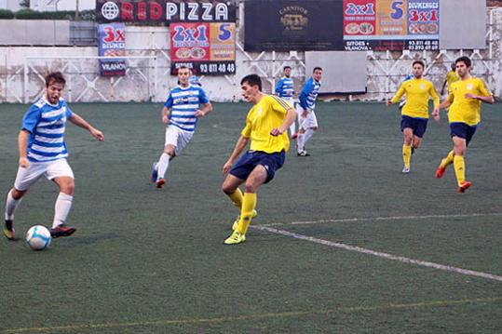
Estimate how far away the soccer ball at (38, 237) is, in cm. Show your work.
Opposite edges: (25, 237), (51, 237)
Actual span: about 24.3 cm
Span in the image = 51 - 25 = 26 px
Focal length: about 1010 px
Depth = focal length * actual span / span in the image = 1010 * 24.3 / 26 = 944.0 cm
